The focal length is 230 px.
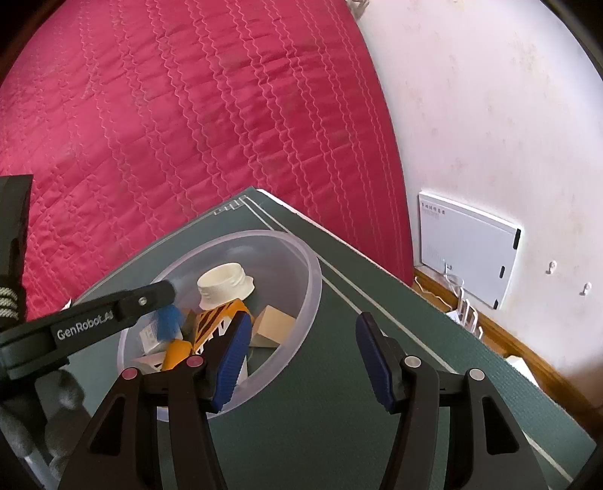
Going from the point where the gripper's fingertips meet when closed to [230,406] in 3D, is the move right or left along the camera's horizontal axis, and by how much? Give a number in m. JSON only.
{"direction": "left", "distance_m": 0.041}

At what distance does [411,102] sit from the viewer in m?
0.529

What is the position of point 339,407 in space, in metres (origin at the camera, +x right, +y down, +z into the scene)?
(0.024, 0.096, 0.123)

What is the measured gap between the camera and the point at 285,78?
462 millimetres

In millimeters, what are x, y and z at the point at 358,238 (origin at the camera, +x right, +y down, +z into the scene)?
(183, -53, 740)

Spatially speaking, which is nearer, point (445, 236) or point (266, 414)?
point (266, 414)

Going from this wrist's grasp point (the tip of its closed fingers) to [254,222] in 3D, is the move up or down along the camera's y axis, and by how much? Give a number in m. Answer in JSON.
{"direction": "up", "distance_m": 0.091}

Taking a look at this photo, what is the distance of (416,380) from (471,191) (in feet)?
2.279

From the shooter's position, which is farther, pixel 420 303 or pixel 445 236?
pixel 445 236

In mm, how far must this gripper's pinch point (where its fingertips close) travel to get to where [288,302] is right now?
80

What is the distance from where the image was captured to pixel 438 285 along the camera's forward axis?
84.1 cm

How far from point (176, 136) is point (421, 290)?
3.531 ft

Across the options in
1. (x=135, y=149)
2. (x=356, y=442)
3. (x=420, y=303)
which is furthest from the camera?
(x=135, y=149)

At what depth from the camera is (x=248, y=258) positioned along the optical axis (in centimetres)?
26.9

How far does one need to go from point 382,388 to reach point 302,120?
0.606 m

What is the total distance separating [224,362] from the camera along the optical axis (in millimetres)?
76

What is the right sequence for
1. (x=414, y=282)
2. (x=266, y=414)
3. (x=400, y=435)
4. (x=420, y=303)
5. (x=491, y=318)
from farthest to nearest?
(x=414, y=282), (x=491, y=318), (x=420, y=303), (x=266, y=414), (x=400, y=435)

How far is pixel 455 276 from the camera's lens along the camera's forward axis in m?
0.716

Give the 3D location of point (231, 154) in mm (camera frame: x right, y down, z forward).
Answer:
(-169, -241, 501)

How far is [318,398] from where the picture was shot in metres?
0.132

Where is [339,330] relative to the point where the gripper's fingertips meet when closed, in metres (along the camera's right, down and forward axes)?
(0.028, 0.022, 0.042)

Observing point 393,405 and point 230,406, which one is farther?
point 230,406

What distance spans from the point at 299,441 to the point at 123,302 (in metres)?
0.135

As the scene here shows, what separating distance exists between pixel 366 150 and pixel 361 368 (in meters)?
0.643

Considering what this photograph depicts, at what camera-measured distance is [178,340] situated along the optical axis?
15.6cm

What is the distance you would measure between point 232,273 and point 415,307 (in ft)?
0.553

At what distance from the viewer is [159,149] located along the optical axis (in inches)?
16.63
